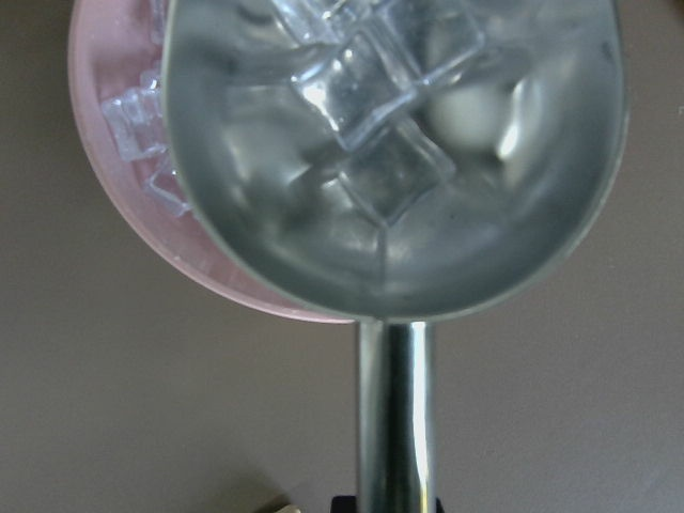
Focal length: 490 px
[request] Relative to the camera, is the spot at [544, 156] nearer than the spot at [223, 496]? True or false?
[reply] True.
[request] Please tell me whether the spot at [188, 385] or the spot at [252, 47] is farther from the camera.
[reply] The spot at [188, 385].
[request] What distance separates the spot at [588, 404] from the spot at [252, 47]? Round it.
[reply] About 10 in.
[request] what depth is the spot at [588, 404] at
Round it.
[reply] About 11 in.
[request] What distance is there between the spot at [352, 479] and the spot at [41, 235]? Round it.
[reply] About 8 in.
